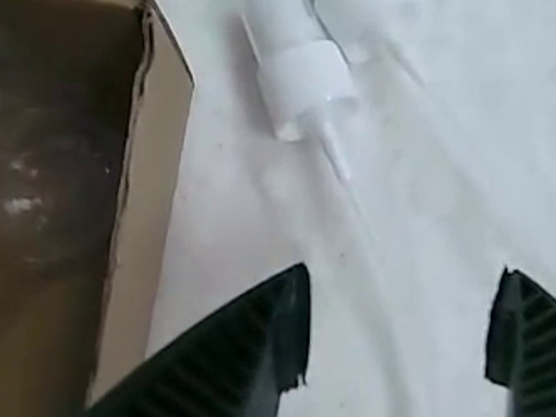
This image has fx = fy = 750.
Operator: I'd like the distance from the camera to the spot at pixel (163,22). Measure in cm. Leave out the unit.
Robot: 17.6
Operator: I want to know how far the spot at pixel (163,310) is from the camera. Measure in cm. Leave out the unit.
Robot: 20.5
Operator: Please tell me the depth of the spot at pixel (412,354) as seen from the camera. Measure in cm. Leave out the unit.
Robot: 19.4
